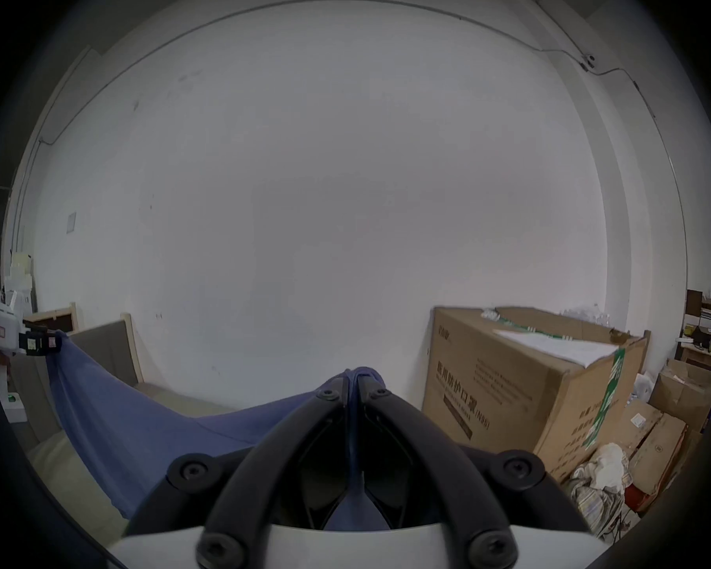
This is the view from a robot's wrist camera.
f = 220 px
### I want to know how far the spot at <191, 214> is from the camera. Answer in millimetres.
786mm

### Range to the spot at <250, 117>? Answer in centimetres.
76.2cm

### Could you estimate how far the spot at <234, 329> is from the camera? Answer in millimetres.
830mm

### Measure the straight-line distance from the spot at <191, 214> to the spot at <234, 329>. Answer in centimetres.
54.1cm

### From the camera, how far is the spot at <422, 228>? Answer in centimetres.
82.8cm

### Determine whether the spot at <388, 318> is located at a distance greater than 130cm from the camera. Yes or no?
No

